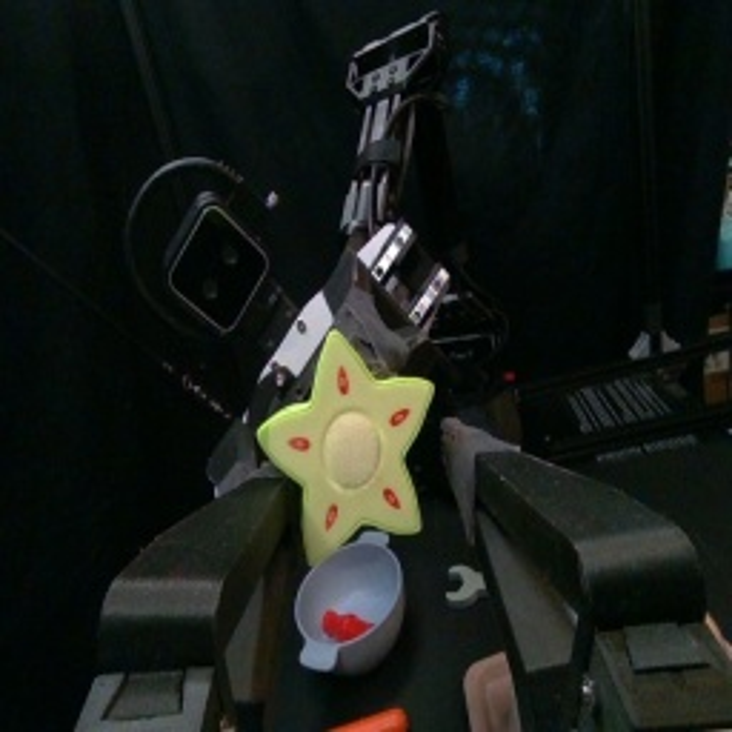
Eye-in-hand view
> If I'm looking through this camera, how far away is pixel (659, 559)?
72 millimetres
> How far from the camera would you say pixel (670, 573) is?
72 millimetres
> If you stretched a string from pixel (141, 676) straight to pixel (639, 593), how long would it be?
79 millimetres
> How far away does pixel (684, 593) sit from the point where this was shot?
72 millimetres
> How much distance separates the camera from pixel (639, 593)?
71 millimetres
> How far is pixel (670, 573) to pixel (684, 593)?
3 millimetres
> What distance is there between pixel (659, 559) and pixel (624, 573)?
6 millimetres
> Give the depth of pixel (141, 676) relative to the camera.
69 millimetres
